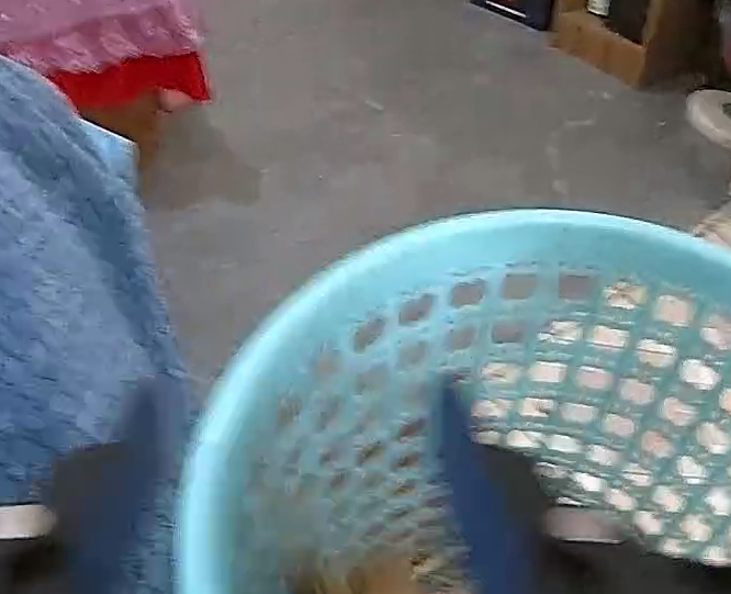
1. depth from camera for pixel (274, 134)
about 1239mm
2. How far does pixel (33, 15) lie from the point of view of this shot?
about 815mm
3. Estimate how far from the lens pixel (279, 251) is.
about 1001mm
4. Which has the larger depth value, pixel (149, 23) or pixel (234, 551)?
pixel (149, 23)
5. Give the depth of pixel (551, 318) relative to the camera.
about 281mm
6. Could you estimate how far pixel (87, 300) is from the camera?
about 267mm
7. how far away is pixel (87, 300) from pixel (149, 23)
about 783mm
8. how far is it pixel (274, 134) to pixel (551, 318)
about 1038mm
